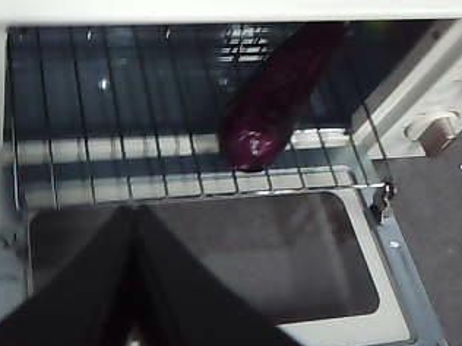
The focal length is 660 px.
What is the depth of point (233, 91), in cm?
52.5
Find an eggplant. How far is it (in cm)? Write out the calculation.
Pixel: (262, 111)
Edge pixels: (252, 76), (304, 104)
Span in pixels = √((304 - 252)² + (104 - 76)²) = 59 px
True span ≈ 3.9 cm
Depth = focal length × true span / span in pixels = 660 × 3.9 / 59 = 43.6 cm
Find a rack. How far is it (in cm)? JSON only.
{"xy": [113, 100], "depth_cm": 49.9}
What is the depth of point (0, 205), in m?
0.472
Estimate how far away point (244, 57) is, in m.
0.547
